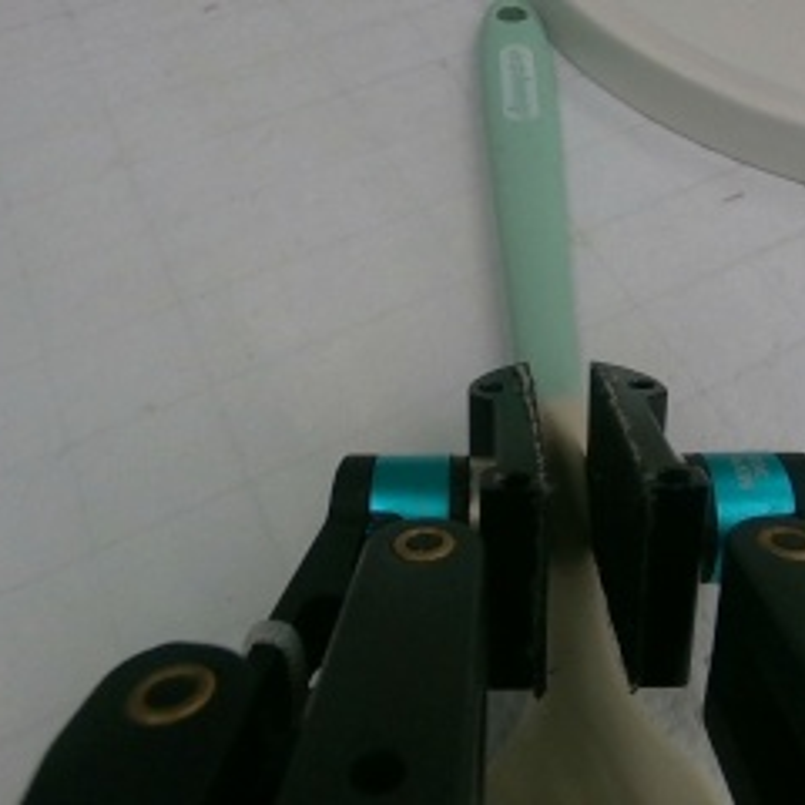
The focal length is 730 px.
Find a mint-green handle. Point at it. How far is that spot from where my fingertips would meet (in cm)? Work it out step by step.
Where the fingertips would meet: at (543, 444), depth ~ 11.2 cm
Mint-green handle: at (518, 58), depth ~ 15.4 cm
Forward = object depth - fingertip depth = 15.4 - 11.2 = 4.2 cm
Right of the fingertips ~ -0.2 cm
Down from the fingertips ~ -7.9 cm
Distance = sqrt(forward**2 + right**2 + down**2) = sqrt(4.2**2 + (-0.2)**2 + (-7.9)**2) = 8.9 cm
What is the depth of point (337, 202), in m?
0.14
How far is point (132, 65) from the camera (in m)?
0.16
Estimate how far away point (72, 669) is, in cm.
9.9
